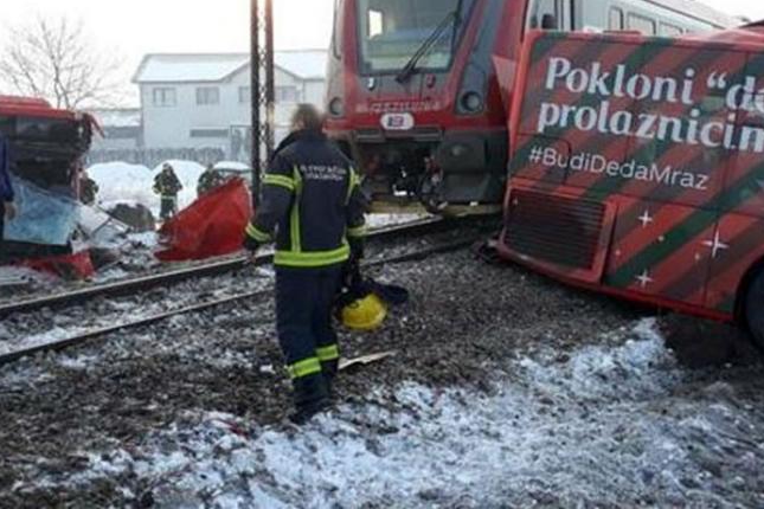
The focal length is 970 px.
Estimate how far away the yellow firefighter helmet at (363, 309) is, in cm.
590.2
